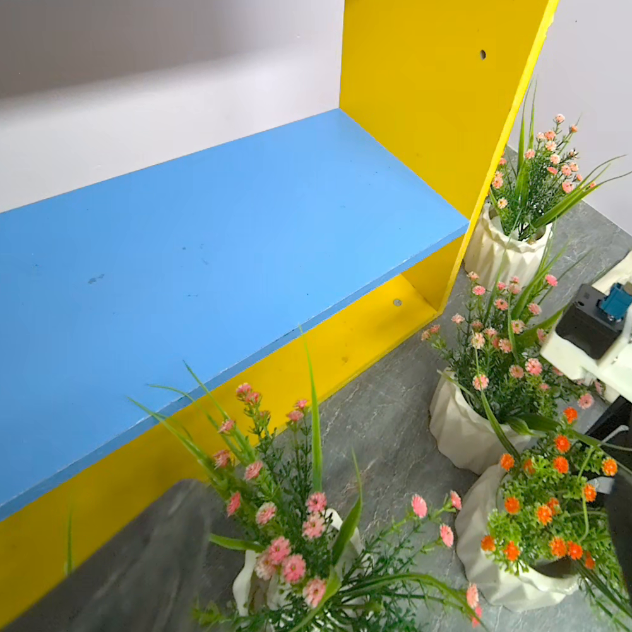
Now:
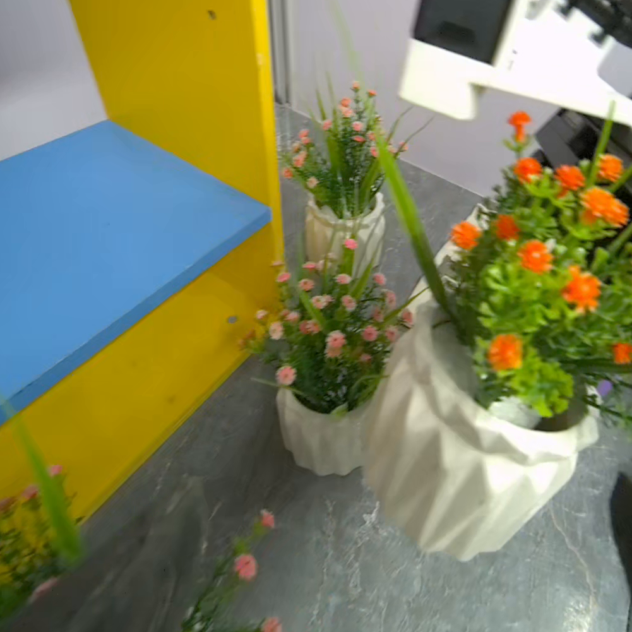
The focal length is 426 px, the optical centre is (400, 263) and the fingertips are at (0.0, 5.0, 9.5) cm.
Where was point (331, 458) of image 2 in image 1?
[472, 456]
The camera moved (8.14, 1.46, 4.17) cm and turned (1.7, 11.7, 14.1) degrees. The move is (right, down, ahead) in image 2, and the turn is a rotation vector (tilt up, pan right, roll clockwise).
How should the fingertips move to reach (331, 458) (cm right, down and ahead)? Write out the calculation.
Same point in image 1: (472, 456)
Lens distortion: small
With the camera's turn undone = (472, 456) rotated by (-1.7, -11.7, -14.1) degrees = (431, 454)
Parallax in x = 431 - 331 = 100 px
Pixels from centre = 431 - 400 = 31 px
Depth = (focal length * move right - pixels from centre * move ahead) / parallax = (426 * 8.14 - 31 * 4.17) / 100 = (3467.64 - 129.27) / 100 = 3338.37 / 100 = 33.4 cm
Right of the camera ~ -5.4 cm
Down from the camera ~ 14.3 cm
Offset = (right, down, depth) - fingertips = (-5.4, 14.3, 33.4) - (0.0, 5.0, 9.5) = (-5.4, 9.3, 23.9) cm
Between the fingers? no
